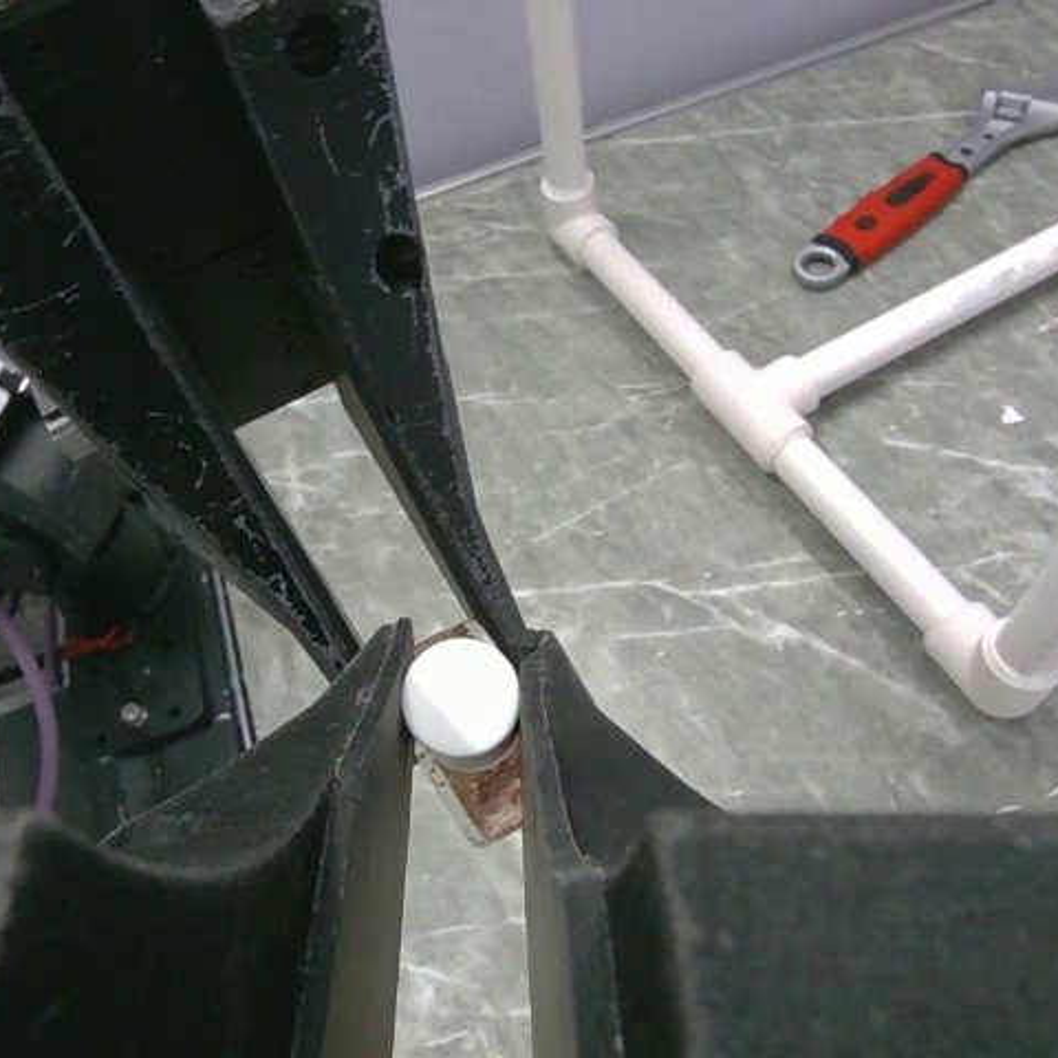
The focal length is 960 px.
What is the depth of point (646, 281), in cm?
56.9
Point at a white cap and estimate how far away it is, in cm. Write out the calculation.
Location: (461, 677)
Endpoints: (460, 638), (460, 770)
Apparent size = 770 − 638 = 132 px
Actual size ≈ 1.7 cm
Distance from the camera = focal length × actual size ÷ apparent size = 960 × 1.7 ÷ 132 = 12.4 cm
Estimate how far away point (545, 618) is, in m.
0.49
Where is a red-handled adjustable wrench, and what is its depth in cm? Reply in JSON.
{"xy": [1039, 111], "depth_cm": 61.3}
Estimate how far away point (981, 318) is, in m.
0.55
